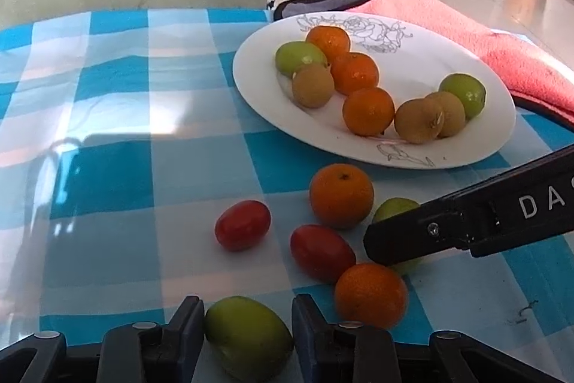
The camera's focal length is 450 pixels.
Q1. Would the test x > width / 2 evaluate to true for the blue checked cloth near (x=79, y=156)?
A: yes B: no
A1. B

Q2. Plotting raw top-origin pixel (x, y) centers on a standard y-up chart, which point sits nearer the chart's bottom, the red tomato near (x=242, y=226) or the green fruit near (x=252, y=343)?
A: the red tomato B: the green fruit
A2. A

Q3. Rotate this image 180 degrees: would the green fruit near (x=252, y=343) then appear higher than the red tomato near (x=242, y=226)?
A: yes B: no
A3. A

